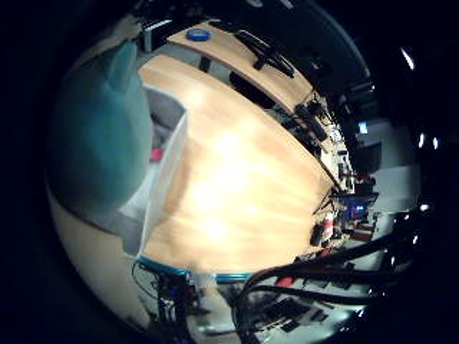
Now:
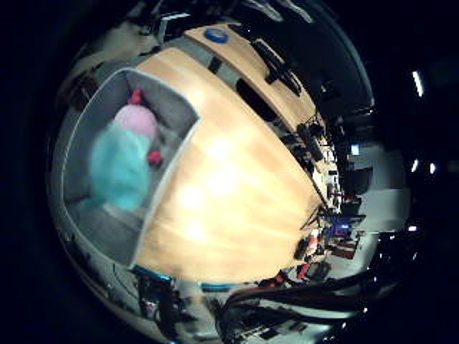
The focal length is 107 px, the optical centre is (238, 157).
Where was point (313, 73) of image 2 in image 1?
[301, 52]
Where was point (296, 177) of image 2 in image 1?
[303, 161]
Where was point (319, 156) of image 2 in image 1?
[323, 136]
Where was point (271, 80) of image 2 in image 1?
[259, 66]
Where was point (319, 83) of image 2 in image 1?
[308, 60]
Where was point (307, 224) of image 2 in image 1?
[320, 208]
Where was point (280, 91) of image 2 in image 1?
[271, 74]
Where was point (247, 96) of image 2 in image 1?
[241, 88]
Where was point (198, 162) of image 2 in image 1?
[200, 156]
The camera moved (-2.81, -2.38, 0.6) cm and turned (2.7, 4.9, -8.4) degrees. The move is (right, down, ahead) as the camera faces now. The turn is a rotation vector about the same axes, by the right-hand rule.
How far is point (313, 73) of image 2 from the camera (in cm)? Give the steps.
Match in image 1: (301, 52)
Lens distortion: too large to triangulate
Estimated depth ≈ 37.8 cm
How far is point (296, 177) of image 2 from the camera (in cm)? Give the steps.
Match in image 1: (303, 161)
Lens distortion: too large to triangulate
Estimated depth ≈ 59.5 cm
